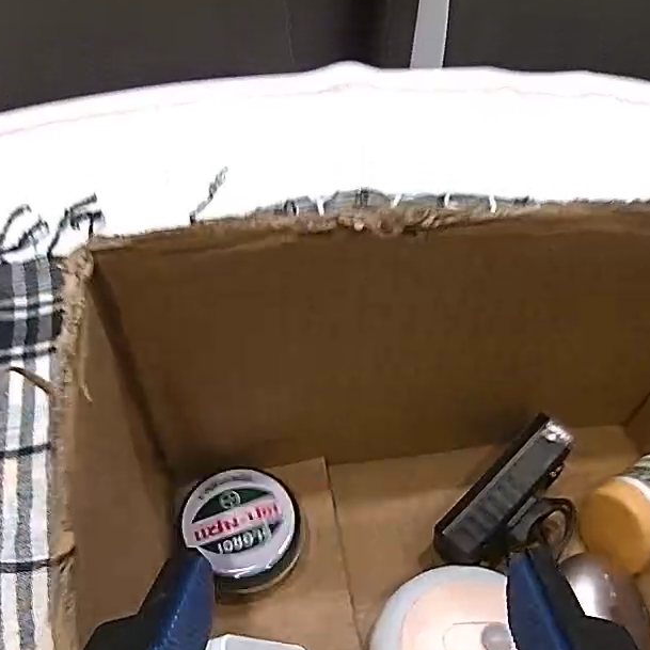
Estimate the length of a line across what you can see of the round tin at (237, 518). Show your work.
Actual size: about 4.9 cm
Edges: (208, 477), (282, 580)
Size in pixels = sqrt((282 - 208)^2 + (580 - 477)^2) = 127 px
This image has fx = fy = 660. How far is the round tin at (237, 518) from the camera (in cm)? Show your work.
Depth = focal length * actual size / size in pixels = 660 * 4.9 / 127 = 25.5 cm
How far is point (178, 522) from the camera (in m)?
0.250
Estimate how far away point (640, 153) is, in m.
0.471
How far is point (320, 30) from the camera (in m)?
1.461
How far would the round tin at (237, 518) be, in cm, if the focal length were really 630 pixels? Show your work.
Depth = focal length * actual size / size in pixels = 630 * 4.9 / 127 = 24.3 cm
